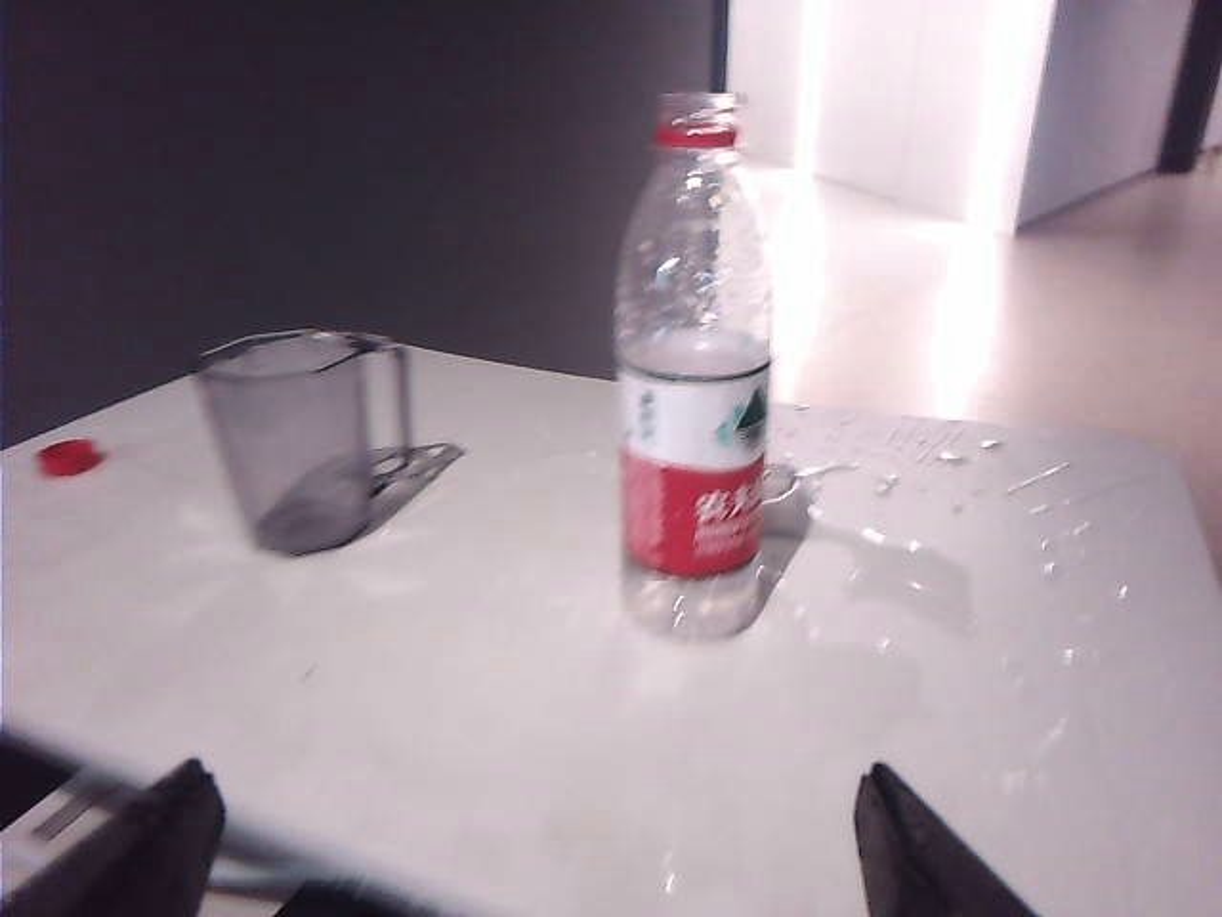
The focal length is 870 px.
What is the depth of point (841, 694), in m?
0.364
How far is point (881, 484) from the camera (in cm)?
53.6
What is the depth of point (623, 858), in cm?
29.2
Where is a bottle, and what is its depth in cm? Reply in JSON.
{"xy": [694, 297], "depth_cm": 32.8}
